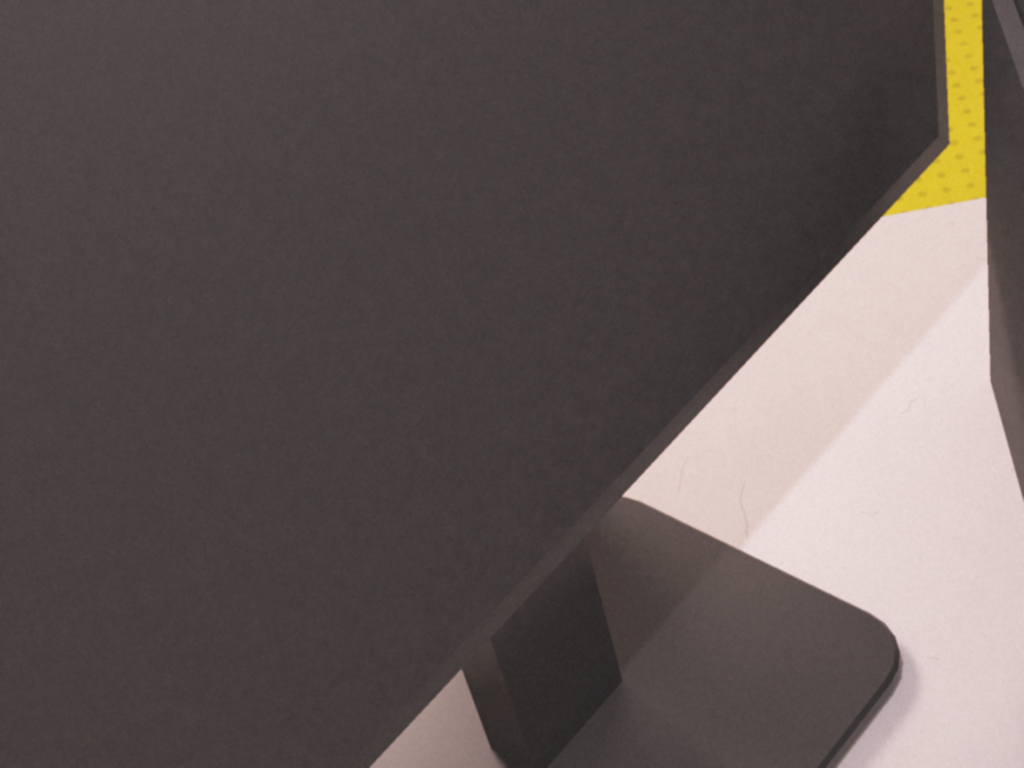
The depth of the spot at <903, 208> is 75.9 inches.
As for the spot at <959, 113> and the spot at <210, 272>, the farther away is the spot at <959, 113>.
The distance from the camera to the spot at <912, 129> comes out to 29.0 inches.
